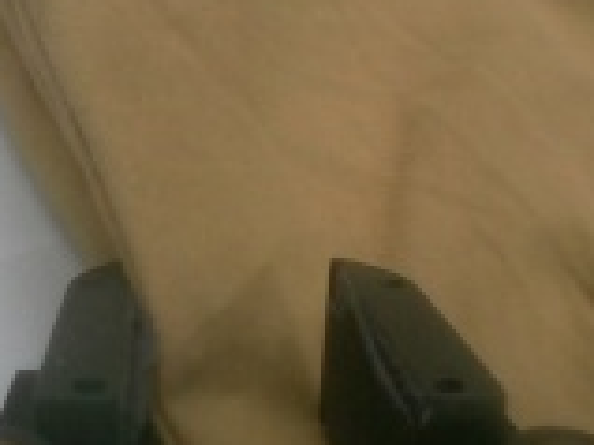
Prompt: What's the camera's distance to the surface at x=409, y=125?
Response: 129 millimeters

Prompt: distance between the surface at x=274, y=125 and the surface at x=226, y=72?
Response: 10 millimeters

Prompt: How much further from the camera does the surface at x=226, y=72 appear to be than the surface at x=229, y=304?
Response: 21 millimeters

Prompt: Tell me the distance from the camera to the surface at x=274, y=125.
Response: 116 millimeters

